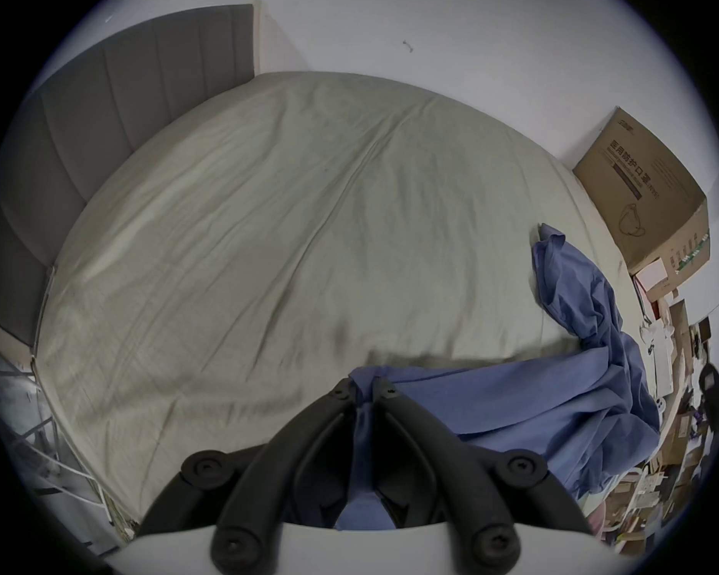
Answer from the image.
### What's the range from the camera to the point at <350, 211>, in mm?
roughly 205 mm

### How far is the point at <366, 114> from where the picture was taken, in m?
roughly 0.331 m

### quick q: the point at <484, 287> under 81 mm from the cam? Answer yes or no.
no

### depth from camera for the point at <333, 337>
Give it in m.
roughly 0.150 m

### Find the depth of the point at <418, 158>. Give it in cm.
roughly 27.3 cm

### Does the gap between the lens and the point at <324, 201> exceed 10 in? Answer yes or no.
no

